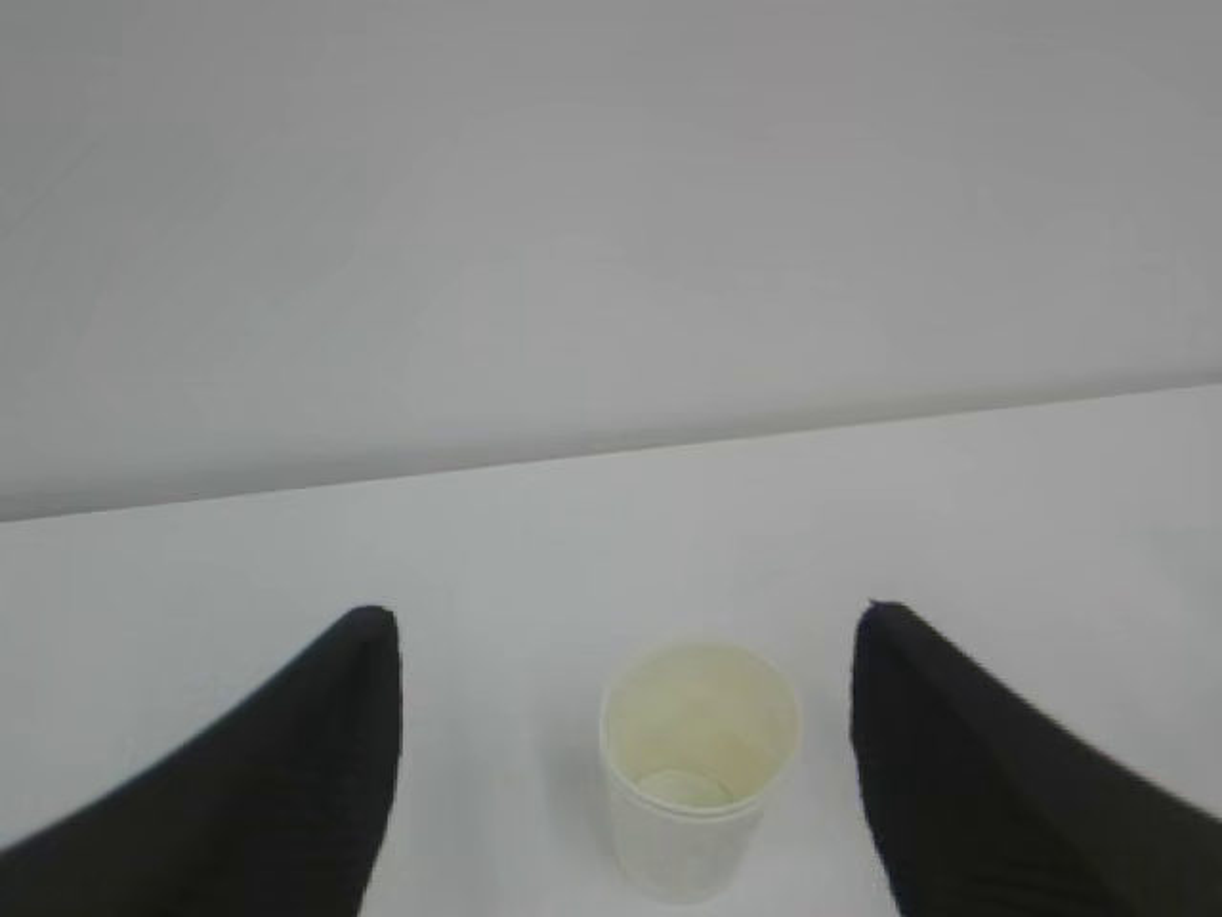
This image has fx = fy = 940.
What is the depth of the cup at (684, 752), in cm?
35.4
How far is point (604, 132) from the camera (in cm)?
44.6
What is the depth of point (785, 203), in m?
0.496
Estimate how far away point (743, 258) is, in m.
0.516
